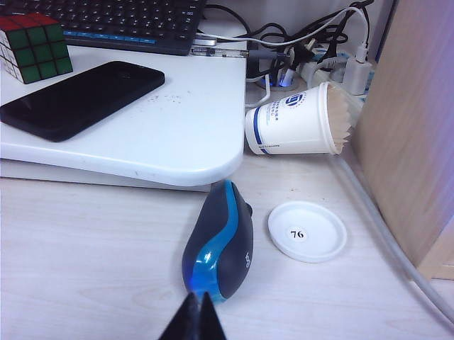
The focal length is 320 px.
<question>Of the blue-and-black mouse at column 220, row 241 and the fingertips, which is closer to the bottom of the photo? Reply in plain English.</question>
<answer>The fingertips are closer to the bottom edge than the blue-and-black mouse at column 220, row 241.</answer>
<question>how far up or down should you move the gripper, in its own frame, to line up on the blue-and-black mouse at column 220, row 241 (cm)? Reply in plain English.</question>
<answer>The up/down offset of the blue-and-black mouse at column 220, row 241 from the tool axis, in the tool frame, is 7 cm down.</answer>
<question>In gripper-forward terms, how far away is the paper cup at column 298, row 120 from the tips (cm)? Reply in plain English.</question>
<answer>Along where the gripper points, the separation between its tips and the paper cup at column 298, row 120 is 24 cm.</answer>
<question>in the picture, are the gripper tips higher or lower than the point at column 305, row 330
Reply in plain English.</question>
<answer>In the picture, the gripper tips appear higher than the point at column 305, row 330.</answer>
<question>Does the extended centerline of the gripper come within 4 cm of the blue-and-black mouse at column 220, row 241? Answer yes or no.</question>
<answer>no</answer>
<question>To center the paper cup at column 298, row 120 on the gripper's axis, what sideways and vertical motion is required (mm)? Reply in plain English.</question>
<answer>The sideways and vertical offset from the gripper's axis to the paper cup at column 298, row 120 is 71 mm right and 44 mm down.</answer>
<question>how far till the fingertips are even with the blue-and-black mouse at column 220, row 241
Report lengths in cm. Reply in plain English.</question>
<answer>Measured along the approach axis, the fingertips are short of the blue-and-black mouse at column 220, row 241 by 9 cm.</answer>
